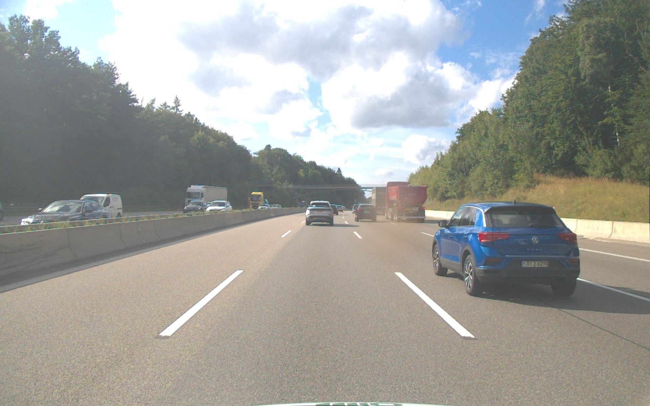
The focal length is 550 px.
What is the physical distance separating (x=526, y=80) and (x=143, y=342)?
78.3 meters

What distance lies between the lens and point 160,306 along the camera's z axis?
8009mm

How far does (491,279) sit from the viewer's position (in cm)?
784

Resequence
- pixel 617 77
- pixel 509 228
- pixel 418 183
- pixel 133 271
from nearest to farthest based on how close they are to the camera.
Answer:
pixel 509 228
pixel 133 271
pixel 418 183
pixel 617 77

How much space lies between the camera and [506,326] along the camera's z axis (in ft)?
22.5

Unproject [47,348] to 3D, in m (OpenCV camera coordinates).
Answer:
(-2.94, 1.47, 5.67)

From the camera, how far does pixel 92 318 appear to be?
281 inches

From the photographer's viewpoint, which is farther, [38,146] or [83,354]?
[38,146]

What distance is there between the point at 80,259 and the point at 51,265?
1.41 metres

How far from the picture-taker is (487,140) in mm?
60081

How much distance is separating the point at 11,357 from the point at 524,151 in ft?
163

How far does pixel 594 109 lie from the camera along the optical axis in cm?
5723

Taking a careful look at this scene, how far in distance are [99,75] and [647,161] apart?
68242mm

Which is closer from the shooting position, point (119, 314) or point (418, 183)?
point (119, 314)

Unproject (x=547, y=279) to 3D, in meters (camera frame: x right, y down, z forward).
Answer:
(2.98, 1.04, 7.48)

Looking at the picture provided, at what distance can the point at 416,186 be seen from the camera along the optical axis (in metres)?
45.7

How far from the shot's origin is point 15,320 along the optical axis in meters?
6.84

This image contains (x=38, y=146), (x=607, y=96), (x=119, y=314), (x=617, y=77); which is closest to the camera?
(x=119, y=314)

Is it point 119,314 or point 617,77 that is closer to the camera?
point 119,314

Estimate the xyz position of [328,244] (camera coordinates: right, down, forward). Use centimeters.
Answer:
(-6, 160, 2058)

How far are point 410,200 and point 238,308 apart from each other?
38.1 m

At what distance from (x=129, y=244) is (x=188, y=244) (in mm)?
2583

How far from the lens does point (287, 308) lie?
7.99 m
